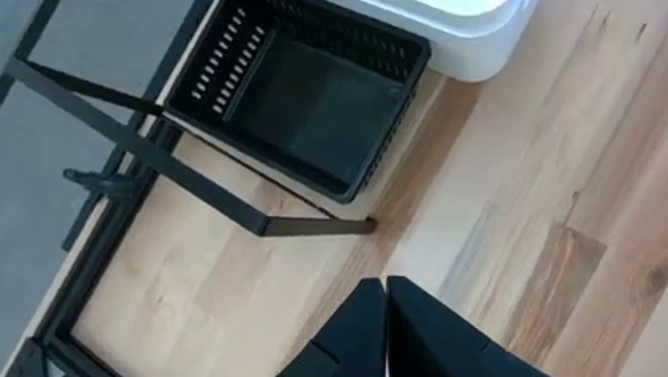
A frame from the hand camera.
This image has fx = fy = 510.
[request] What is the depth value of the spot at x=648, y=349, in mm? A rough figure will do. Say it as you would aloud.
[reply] three hundred forty-two millimetres
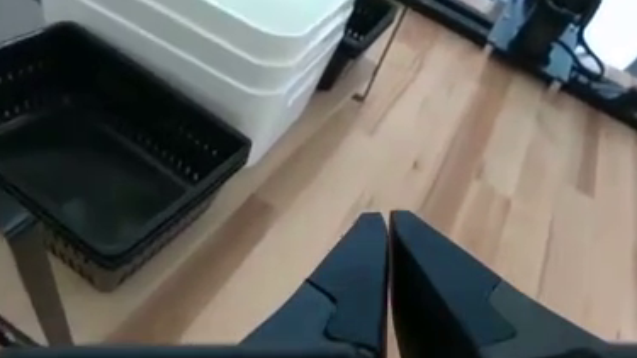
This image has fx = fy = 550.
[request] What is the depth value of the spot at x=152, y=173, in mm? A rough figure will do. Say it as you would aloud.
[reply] four hundred thirteen millimetres
